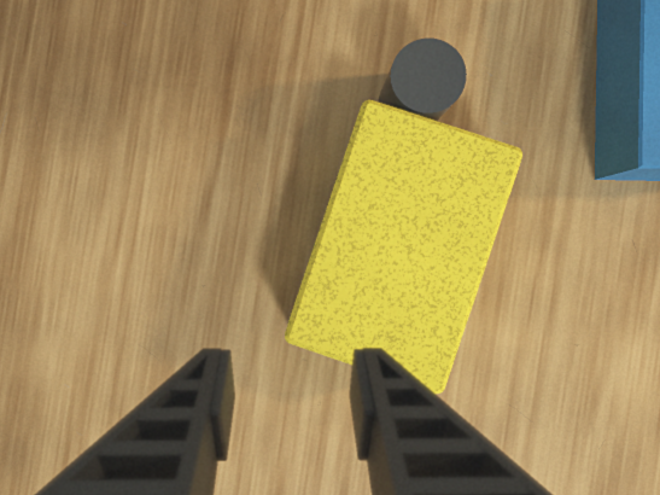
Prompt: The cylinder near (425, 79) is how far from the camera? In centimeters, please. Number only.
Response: 17.0

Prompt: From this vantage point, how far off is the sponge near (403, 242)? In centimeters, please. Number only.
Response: 16.7

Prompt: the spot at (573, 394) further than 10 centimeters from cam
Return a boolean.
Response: true

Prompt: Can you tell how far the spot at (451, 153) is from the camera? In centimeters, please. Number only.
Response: 16.8

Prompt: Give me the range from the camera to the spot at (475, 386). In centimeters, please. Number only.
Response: 19.9

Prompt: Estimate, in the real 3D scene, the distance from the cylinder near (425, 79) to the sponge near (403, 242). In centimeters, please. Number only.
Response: 6.1

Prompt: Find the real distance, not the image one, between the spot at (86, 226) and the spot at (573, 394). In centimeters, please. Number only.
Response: 22.5

